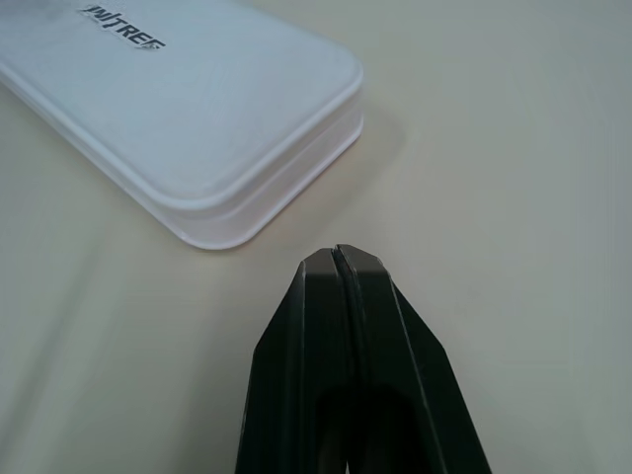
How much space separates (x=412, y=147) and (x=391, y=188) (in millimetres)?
24

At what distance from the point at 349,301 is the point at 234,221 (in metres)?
0.068

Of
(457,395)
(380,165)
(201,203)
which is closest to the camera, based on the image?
(457,395)

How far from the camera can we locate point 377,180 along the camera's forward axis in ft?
0.505

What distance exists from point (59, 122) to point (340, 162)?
0.341 ft

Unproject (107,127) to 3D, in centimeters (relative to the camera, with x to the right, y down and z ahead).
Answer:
(-6.8, -3.6, 12.8)

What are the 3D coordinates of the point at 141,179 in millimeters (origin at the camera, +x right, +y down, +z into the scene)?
(-51, -17, 116)

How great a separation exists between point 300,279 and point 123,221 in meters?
0.107

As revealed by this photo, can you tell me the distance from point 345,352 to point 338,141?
0.104 m

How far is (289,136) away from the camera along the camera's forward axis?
0.399ft

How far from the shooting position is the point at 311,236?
0.141 meters

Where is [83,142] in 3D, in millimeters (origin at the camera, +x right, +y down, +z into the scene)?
(-76, -31, 128)

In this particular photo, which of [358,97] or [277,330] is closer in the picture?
[277,330]

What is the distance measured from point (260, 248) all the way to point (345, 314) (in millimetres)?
80

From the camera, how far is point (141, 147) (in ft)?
0.401

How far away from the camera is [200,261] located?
0.140m

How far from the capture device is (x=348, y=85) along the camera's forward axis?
0.439 feet

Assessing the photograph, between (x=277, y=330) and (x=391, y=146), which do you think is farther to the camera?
(x=391, y=146)

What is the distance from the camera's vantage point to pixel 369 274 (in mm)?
71

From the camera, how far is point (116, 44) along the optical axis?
154mm

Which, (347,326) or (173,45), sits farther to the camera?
(173,45)

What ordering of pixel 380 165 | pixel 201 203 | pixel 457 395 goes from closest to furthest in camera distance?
pixel 457 395 → pixel 201 203 → pixel 380 165

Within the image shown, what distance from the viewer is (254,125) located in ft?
0.408
